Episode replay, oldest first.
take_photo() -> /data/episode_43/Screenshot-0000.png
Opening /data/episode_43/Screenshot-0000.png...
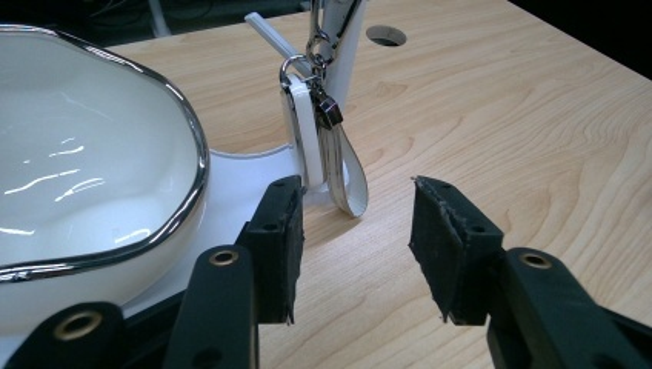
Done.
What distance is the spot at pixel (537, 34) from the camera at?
About 442mm from the camera.

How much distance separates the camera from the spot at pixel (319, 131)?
184mm from the camera.

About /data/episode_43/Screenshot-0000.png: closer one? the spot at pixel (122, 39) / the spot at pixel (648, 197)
The spot at pixel (648, 197) is nearer.

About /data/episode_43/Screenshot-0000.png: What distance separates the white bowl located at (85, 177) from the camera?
That's 190mm.

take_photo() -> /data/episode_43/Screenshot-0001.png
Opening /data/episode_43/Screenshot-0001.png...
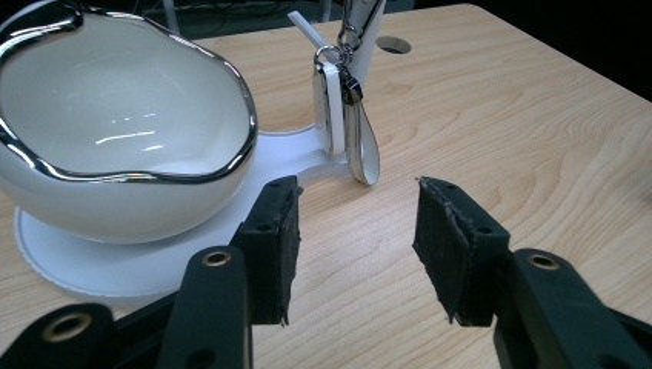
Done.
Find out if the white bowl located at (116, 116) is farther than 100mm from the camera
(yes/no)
yes

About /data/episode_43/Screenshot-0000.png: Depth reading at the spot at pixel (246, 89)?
311mm, roughly.

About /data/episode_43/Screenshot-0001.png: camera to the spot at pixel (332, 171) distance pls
The depth is 279mm.

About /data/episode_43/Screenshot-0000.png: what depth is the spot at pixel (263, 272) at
It's roughly 76mm from the lens.

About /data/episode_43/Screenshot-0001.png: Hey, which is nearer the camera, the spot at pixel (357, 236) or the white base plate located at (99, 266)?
The white base plate located at (99, 266) sits closer.

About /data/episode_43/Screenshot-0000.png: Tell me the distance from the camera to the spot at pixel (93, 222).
193mm or so.

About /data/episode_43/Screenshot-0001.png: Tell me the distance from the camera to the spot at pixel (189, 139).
The spot at pixel (189, 139) sits about 248mm away.

